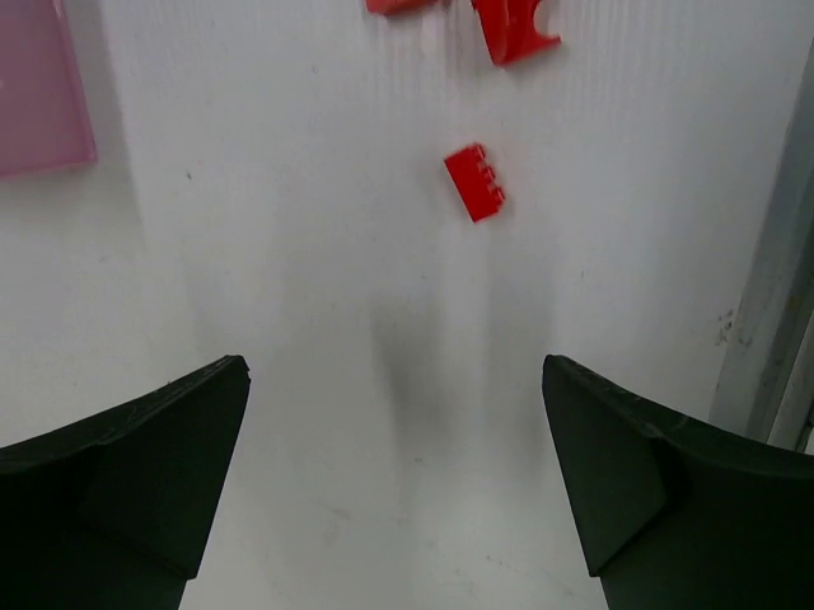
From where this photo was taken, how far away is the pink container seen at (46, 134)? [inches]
7.7 inches
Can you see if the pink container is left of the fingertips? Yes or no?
yes
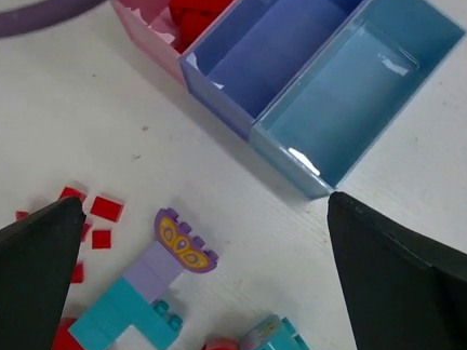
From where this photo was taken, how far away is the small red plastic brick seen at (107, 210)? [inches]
14.3 inches
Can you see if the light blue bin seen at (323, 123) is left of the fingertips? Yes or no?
no
